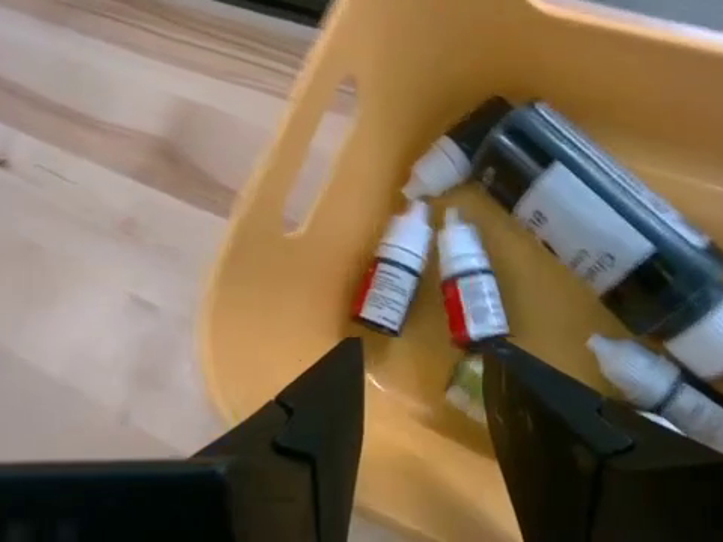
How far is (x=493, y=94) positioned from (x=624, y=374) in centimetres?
10.1

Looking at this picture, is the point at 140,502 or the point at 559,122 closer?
the point at 140,502

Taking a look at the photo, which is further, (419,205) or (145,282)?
(145,282)

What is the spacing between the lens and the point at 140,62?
23.5 cm

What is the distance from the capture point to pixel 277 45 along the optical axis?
219mm

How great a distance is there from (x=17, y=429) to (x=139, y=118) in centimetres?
14.2

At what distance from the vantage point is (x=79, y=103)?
23.7 cm

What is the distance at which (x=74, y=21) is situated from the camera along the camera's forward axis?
251 mm

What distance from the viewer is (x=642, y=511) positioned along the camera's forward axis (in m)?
0.049

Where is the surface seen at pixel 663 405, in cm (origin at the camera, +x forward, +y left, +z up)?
(13.6, -8.7, -3.9)

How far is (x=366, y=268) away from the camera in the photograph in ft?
0.582

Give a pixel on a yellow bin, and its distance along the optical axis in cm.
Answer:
(268, 226), 11.9 cm

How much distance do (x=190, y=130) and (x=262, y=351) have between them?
136 millimetres

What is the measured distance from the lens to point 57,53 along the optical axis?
24.8cm

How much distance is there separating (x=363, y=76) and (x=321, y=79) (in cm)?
1.8

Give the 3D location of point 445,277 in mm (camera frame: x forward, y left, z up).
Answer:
(160, -28, -2)

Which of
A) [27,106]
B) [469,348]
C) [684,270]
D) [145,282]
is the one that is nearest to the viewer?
[684,270]

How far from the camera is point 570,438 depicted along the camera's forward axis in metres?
0.064
